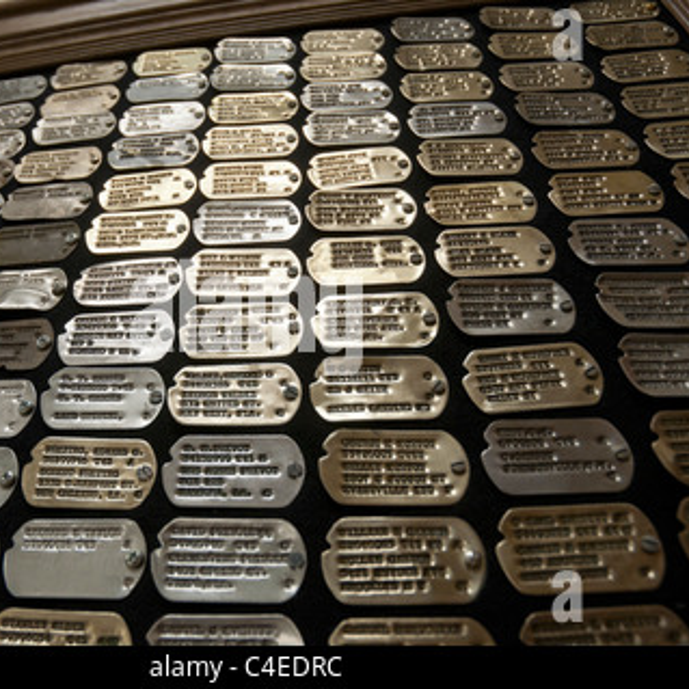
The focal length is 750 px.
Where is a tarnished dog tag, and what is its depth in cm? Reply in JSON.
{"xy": [582, 547], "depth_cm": 22.5}
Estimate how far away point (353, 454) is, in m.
0.246
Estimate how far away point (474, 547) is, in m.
0.228
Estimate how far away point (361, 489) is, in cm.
24.0
